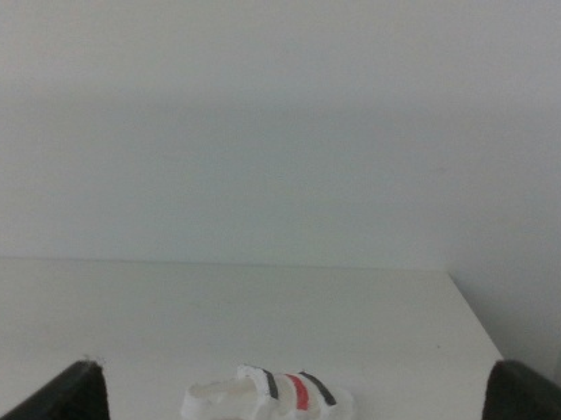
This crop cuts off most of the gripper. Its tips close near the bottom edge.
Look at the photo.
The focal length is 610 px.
The tool-frame vertical offset from the gripper line to the shoe comes out to 16.5cm down.
The gripper's remaining advance to be level with the shoe is 23.0cm.
The side offset from the fingertips to the shoe works out to 0.6cm to the left.
